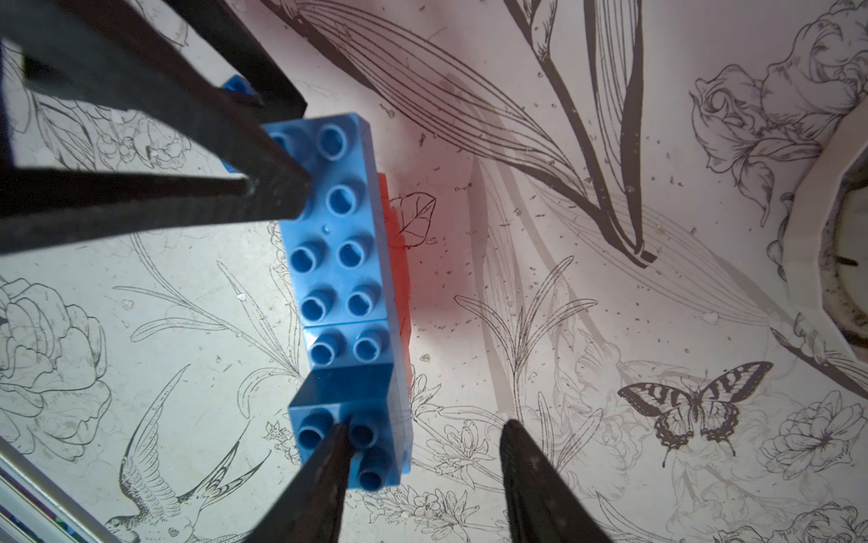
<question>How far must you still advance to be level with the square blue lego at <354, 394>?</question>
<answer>about 6 millimeters</answer>
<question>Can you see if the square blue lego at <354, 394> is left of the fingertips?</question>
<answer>yep</answer>
